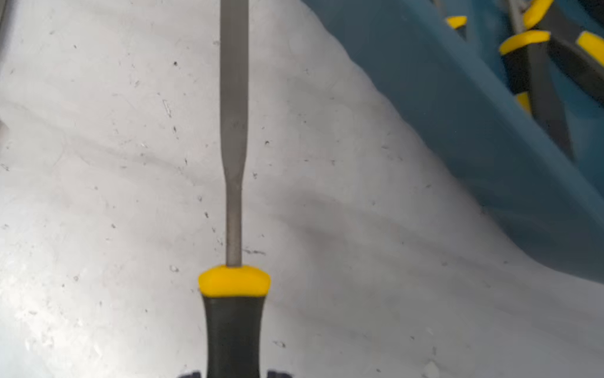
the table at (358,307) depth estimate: 0.17m
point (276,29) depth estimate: 0.17m
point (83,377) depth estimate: 0.14m
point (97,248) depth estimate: 0.14m
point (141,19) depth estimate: 0.15m
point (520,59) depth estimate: 0.18m
